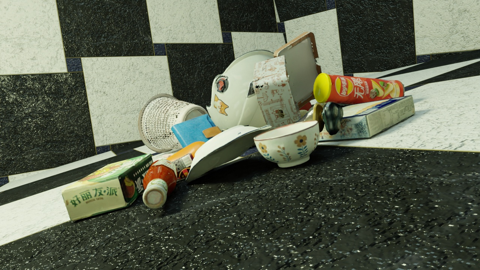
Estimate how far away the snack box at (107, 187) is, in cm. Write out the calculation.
Edge pixels: (62, 192), (148, 168)
Real span across the line of sight ≈ 19.0 cm
Apparent span = √((148 − 62)² + (192 − 168)²) = 89 px
Focal length ≈ 340 px
Distance from the camera = focal length × real span ÷ apparent span = 340 × 19.0 ÷ 89 = 72.6 cm
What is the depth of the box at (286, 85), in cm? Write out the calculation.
Edge pixels: (288, 42), (288, 124)
Real span across the line of sight ≈ 20.3 cm
Apparent span = 124 − 42 = 82 px
Distance from the camera = focal length × real span ÷ apparent span = 340 × 20.3 ÷ 82 = 84.2 cm
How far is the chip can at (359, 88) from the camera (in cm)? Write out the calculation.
Edge pixels: (313, 87), (404, 92)
Real span across the line of sight ≈ 22.4 cm
Apparent span = √((404 − 313)² + (92 − 87)²) = 91 px
Distance from the camera = focal length × real span ÷ apparent span = 340 × 22.4 ÷ 91 = 83.7 cm
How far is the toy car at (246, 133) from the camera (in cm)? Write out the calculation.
Edge pixels: (222, 130), (254, 131)
Real span across the line of sight ≈ 8.3 cm
Apparent span = √((254 − 222)² + (131 − 130)²) = 32 px
Distance from the camera = focal length × real span ÷ apparent span = 340 × 8.3 ÷ 32 = 88.2 cm
